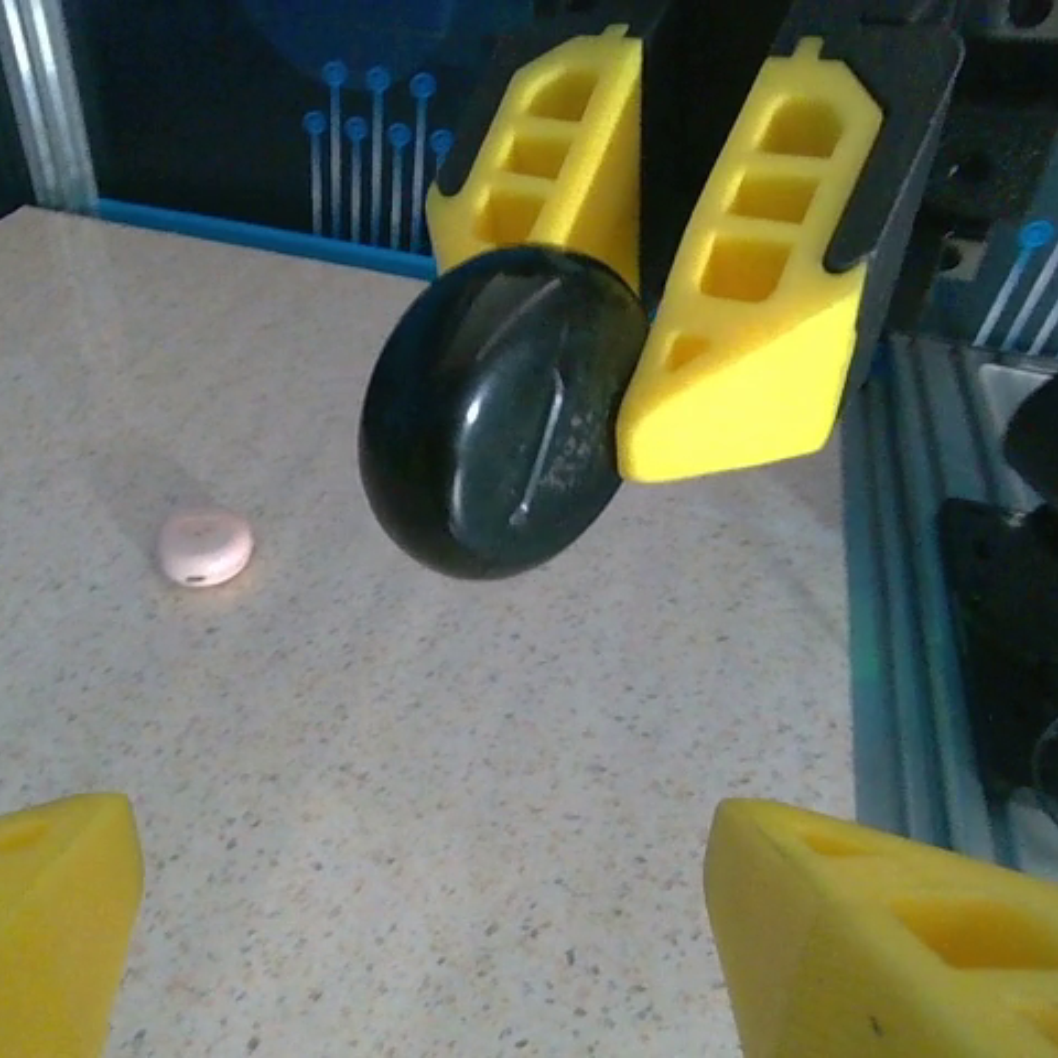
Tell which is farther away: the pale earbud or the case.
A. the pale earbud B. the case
A
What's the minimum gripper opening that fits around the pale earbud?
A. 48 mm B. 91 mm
A
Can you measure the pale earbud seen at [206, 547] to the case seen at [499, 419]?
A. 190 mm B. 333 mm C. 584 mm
B
